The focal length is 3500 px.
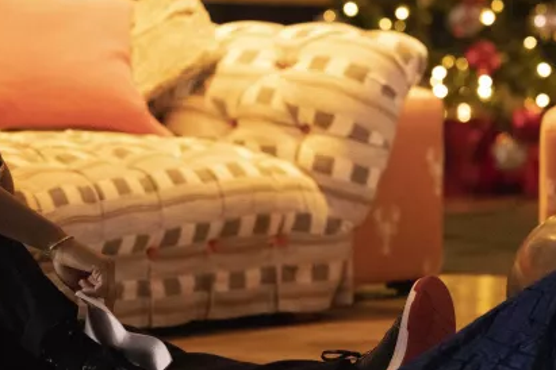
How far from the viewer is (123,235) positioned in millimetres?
7034

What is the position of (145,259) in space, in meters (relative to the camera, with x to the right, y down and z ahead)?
(-0.27, 0.15, 7.21)

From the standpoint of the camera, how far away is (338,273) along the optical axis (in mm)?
7894

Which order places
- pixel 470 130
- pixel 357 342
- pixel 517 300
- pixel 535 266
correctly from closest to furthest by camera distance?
1. pixel 517 300
2. pixel 535 266
3. pixel 357 342
4. pixel 470 130

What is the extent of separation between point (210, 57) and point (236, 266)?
755 mm

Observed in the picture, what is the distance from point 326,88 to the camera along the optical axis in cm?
782

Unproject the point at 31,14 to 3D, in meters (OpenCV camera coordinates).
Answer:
(-0.55, -0.39, 7.89)

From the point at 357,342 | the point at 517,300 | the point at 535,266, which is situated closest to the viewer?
the point at 517,300

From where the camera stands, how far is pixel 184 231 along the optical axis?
23.7ft

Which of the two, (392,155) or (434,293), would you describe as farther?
(392,155)

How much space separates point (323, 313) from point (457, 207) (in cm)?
314

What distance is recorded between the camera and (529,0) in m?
11.1

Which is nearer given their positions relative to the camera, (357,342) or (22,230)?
(22,230)

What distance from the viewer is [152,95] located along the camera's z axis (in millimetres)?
8032

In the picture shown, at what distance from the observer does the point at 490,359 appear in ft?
15.2

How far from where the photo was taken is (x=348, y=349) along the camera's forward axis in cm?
719

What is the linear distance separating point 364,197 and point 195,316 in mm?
584

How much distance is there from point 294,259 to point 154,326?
534mm

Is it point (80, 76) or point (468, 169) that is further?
point (468, 169)

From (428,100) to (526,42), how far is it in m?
2.76

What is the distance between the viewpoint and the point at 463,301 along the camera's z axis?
317 inches

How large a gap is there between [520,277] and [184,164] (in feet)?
4.69

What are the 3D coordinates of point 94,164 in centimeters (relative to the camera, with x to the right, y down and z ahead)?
(-37, -4, 709)
